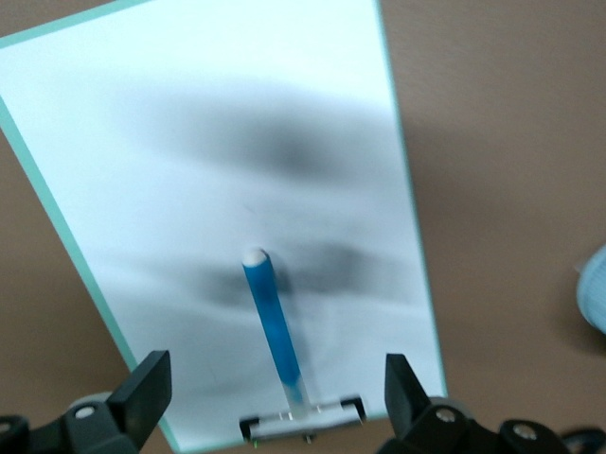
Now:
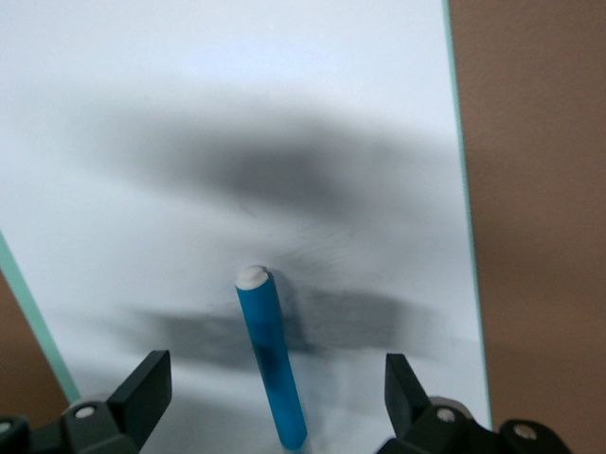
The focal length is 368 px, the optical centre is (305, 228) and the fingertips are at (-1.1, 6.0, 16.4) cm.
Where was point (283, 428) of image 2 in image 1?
[280, 365]
